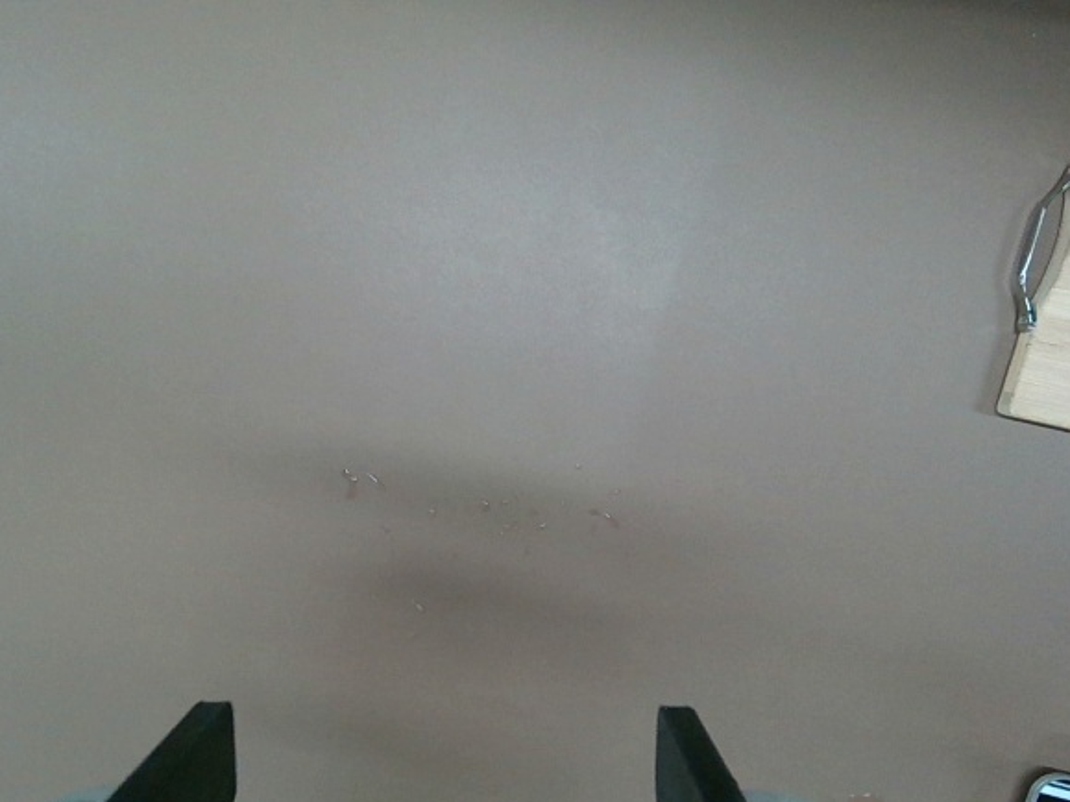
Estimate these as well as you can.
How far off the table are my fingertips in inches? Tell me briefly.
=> The drop is 15.2 inches.
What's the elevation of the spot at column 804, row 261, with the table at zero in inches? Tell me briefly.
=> It's 0.0 inches up.
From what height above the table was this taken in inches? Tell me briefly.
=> The camera is at 21.2 inches.
